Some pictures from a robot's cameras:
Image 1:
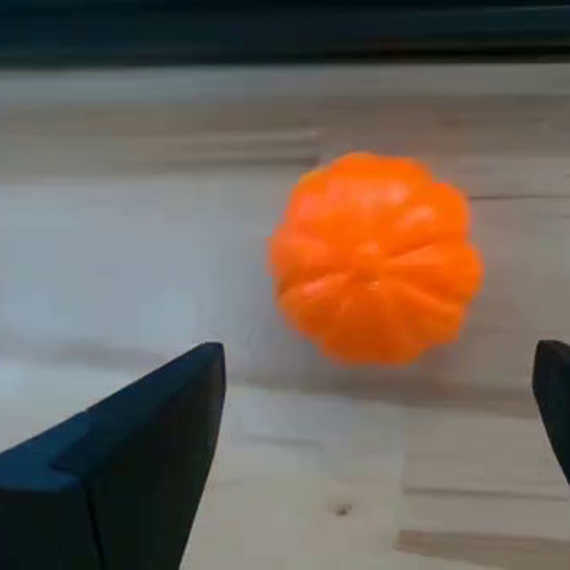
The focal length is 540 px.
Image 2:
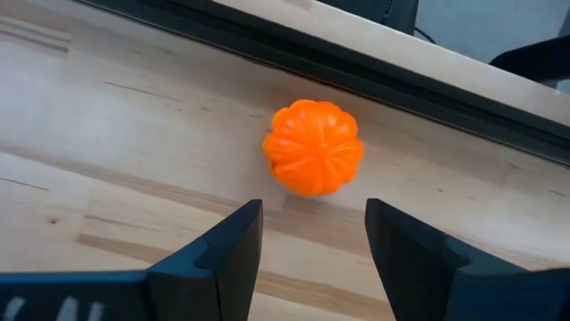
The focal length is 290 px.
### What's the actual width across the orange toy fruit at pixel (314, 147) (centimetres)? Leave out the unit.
5.3

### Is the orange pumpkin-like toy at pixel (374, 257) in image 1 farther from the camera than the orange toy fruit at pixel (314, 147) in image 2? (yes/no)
no

